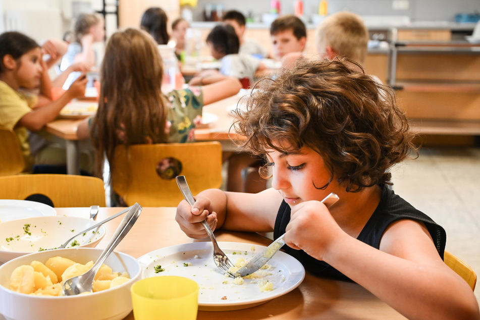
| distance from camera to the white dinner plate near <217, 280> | 1161 mm |
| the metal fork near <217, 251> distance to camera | 1245 mm |
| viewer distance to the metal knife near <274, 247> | 1146 mm |
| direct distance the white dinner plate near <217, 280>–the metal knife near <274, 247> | 100 mm |
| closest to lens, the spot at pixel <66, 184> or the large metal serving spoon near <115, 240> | the large metal serving spoon near <115, 240> |
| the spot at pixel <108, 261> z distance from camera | 1085 mm |
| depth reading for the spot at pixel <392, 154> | 1257 mm |
